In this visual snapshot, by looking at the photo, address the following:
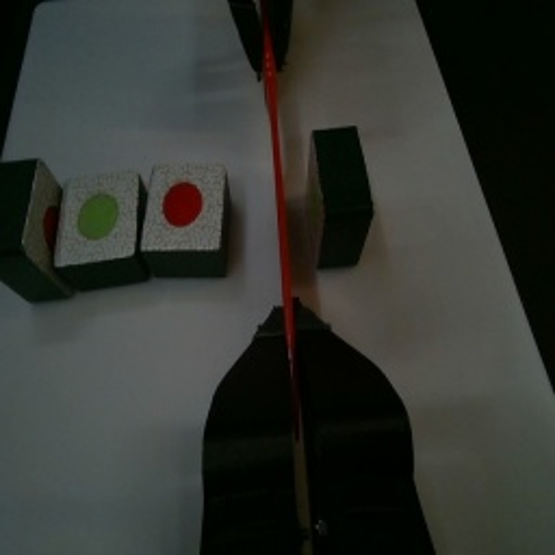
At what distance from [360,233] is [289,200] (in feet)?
0.151

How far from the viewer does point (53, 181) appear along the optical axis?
0.478ft

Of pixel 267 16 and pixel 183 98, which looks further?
pixel 183 98

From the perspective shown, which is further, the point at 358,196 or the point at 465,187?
the point at 465,187

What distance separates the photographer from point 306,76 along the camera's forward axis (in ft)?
0.635

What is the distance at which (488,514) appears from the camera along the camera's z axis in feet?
0.406

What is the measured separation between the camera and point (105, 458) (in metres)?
0.133

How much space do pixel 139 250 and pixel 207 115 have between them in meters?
0.074

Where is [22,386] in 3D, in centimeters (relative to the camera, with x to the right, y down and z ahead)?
(-11.1, 3.5, 14.3)

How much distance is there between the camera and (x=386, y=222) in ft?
0.536

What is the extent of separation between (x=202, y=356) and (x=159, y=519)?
0.161 feet

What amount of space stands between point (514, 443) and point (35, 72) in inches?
11.26

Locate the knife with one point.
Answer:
[278, 168]

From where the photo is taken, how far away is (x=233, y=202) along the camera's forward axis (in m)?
0.168

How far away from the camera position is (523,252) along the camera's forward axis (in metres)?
0.158

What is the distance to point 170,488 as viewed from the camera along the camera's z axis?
0.129 metres

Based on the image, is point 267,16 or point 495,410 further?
point 267,16

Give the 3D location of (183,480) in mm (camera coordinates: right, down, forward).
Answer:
(-38, 59, 130)
